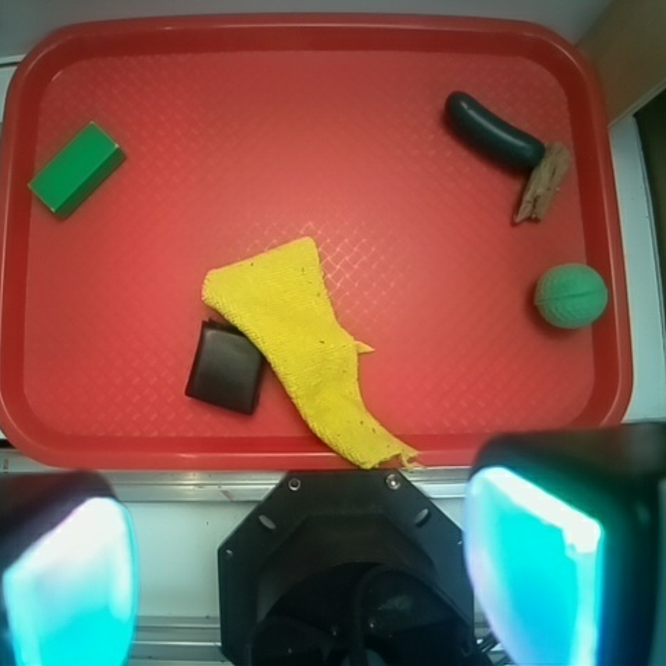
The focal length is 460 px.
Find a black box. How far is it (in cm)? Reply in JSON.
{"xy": [226, 366], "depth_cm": 27.3}
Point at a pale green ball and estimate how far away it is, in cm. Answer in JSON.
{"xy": [572, 296], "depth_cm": 28.5}
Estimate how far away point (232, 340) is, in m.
0.275
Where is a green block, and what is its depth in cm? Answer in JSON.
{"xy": [77, 168], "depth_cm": 29.5}
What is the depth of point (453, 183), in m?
0.312
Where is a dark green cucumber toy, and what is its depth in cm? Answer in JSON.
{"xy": [493, 131], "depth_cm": 30.3}
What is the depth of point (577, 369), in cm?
30.2
